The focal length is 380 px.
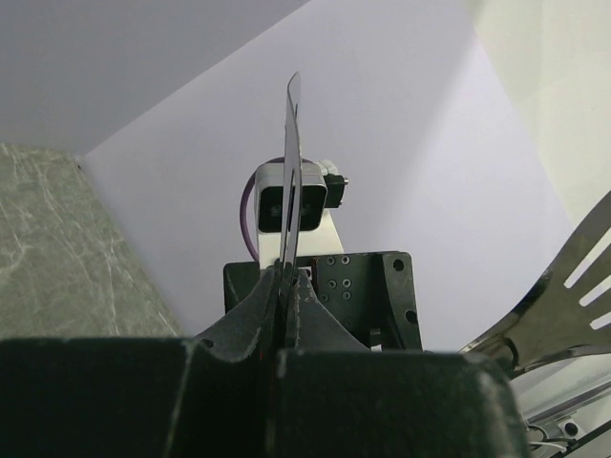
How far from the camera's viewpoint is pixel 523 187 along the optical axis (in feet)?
2.694

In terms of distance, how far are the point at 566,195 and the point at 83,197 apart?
103.9cm

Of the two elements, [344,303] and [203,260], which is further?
[203,260]

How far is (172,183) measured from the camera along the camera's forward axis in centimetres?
84.6

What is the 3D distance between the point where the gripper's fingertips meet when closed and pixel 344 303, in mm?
95

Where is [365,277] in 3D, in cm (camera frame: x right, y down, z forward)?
(3.9, 2.9, 24.0)

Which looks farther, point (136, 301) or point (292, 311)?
point (136, 301)

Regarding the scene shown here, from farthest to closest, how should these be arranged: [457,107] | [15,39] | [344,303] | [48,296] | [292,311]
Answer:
[457,107] → [48,296] → [15,39] → [344,303] → [292,311]

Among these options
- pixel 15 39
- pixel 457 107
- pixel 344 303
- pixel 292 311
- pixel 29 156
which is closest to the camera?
pixel 292 311

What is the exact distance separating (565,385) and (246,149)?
898 millimetres

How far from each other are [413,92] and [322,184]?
26.59 inches

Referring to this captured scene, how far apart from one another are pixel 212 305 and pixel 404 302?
0.716m

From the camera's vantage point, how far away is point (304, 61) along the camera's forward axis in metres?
0.800

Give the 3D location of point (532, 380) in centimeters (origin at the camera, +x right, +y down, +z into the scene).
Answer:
(54.7, 35.7, 88.7)

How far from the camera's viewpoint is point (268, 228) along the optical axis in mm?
237

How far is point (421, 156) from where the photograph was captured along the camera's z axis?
2.683 ft

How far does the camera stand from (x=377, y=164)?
822 millimetres

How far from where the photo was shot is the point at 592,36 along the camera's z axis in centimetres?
78.2

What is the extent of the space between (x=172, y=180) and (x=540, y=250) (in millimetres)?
849

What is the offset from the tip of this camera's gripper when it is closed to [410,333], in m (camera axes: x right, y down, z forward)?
(0.066, 0.040, 0.061)

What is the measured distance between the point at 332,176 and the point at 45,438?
0.705 ft

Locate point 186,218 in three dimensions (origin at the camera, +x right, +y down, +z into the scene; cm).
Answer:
(-26.9, -2.8, 85.3)

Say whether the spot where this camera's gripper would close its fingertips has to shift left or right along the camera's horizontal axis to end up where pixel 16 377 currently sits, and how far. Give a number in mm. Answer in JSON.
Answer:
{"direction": "left", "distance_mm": 19}

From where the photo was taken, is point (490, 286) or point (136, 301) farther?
point (490, 286)

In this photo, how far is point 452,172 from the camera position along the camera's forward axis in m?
0.820

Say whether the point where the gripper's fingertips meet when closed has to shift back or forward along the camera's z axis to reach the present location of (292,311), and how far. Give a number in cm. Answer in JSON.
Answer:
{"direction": "back", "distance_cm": 5.2}

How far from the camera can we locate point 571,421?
788 millimetres
